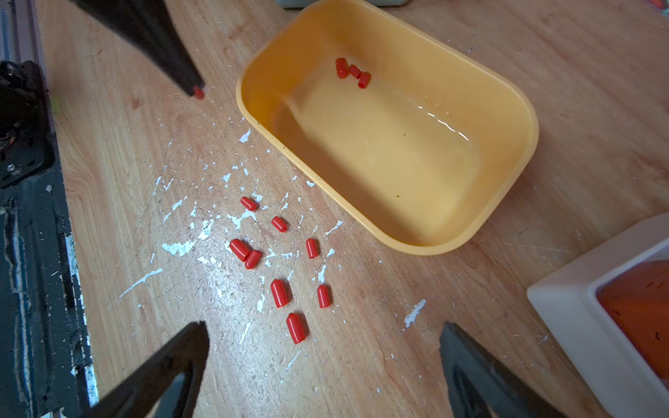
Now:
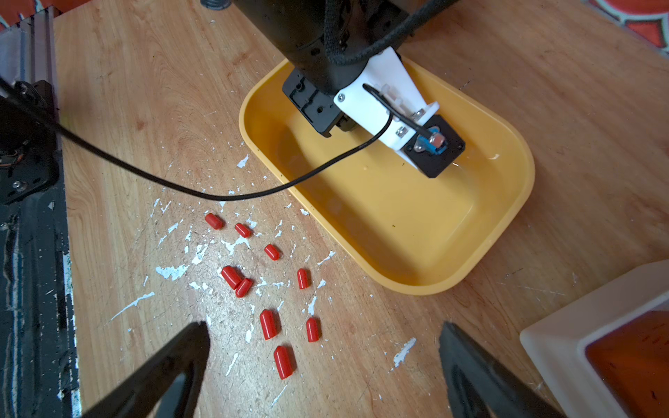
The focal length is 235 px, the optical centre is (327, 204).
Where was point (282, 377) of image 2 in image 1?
[296, 342]
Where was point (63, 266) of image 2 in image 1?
[66, 248]
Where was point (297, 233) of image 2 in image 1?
[303, 204]
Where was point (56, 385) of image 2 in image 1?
[69, 363]
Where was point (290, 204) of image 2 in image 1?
[296, 177]
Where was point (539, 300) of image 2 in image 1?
[545, 258]
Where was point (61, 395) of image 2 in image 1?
[74, 372]
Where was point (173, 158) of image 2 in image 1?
[173, 135]
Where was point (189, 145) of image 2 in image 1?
[188, 122]
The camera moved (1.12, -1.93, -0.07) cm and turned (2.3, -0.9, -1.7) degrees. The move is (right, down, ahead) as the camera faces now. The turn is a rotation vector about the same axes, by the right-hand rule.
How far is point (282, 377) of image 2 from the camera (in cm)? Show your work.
Match in image 1: (296, 342)
Lens distortion: small, but non-square pixels can throw off triangulation
Depth: about 20.4 cm
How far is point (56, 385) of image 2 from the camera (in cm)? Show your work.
Match in image 1: (69, 363)
Lens distortion: small, but non-square pixels can throw off triangulation
Depth: about 23.2 cm
